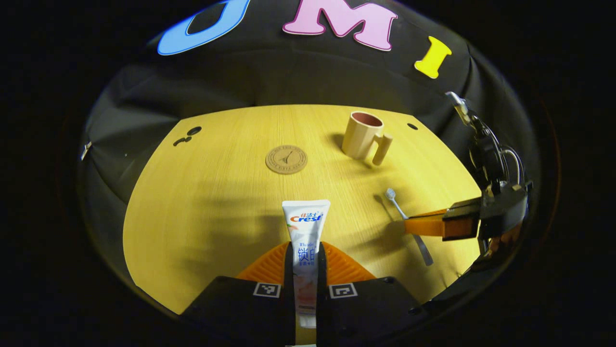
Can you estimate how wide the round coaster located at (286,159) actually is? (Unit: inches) ~3.4 inches
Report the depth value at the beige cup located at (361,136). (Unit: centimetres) ~29.1 centimetres
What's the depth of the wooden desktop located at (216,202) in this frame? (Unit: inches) ~9.3 inches
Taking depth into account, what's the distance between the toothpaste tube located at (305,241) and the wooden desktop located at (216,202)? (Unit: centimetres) ~19.2 centimetres
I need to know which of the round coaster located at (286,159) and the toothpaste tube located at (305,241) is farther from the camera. The round coaster
